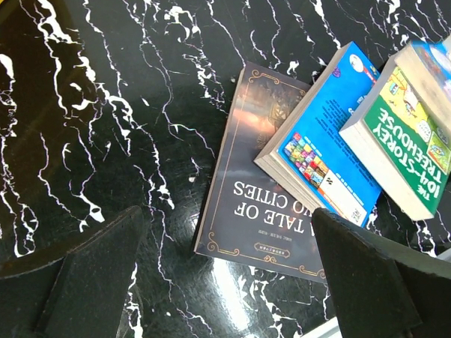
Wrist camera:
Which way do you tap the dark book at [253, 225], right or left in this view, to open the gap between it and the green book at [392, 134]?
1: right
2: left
2
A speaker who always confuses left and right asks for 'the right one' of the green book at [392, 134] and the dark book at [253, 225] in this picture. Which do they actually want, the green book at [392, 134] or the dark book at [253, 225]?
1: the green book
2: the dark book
2
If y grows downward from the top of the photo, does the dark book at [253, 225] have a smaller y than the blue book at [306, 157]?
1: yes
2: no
2
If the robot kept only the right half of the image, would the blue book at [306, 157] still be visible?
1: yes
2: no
1
